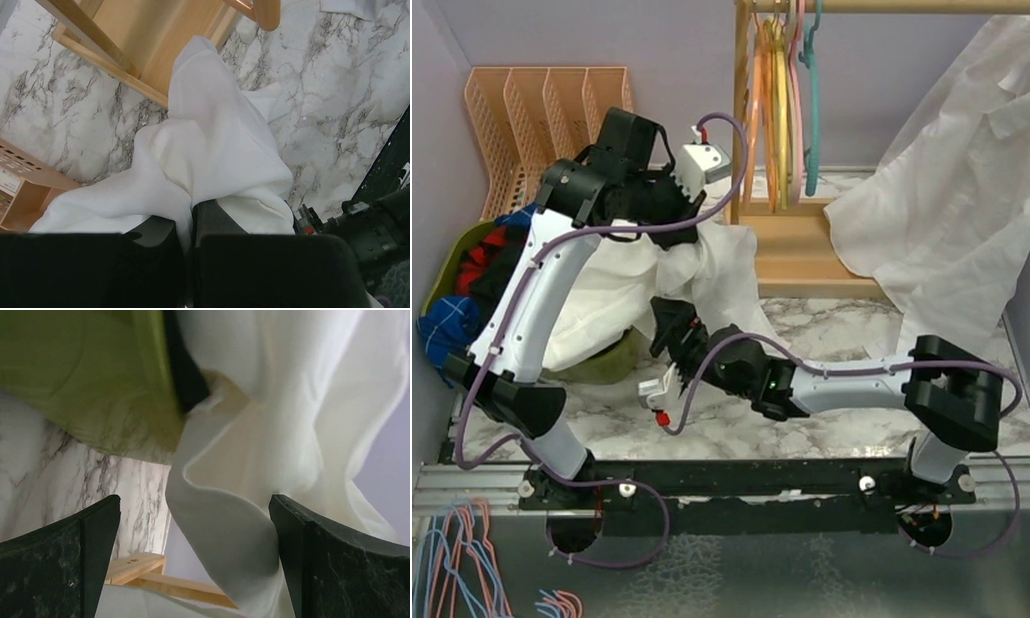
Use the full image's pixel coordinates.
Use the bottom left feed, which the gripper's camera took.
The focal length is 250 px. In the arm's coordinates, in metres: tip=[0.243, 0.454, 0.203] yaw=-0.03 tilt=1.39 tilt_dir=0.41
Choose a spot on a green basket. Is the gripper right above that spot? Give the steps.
Green basket: at (83, 374)
Going straight down, the gripper lands at: (194, 496)
Error right in the picture ≈ 0.018 m (as if seen from straight overhead; perspective puts the point's pixel left of the landing spot)
Error up in the picture ≈ 0.066 m
Picture right, in the arm's axes = (cos(yaw), sin(yaw)) = (cos(-0.03), sin(-0.03)) = (1.000, -0.030)
Picture up, in the arm's axes = (-sin(yaw), cos(yaw)) = (0.030, 1.000)
Move = error right × picture right + error up × picture up = 0.018 × (1.000, -0.030) + 0.066 × (0.030, 1.000) = (0.020, 0.065) m
New position = tip + move = (0.243, 0.454) + (0.020, 0.065) = (0.263, 0.519) m
Distance to move = √(0.020² + 0.065²) = 0.068 m
Lined up (within 0.02 m)? 0.068 ≥ 0.02, so no
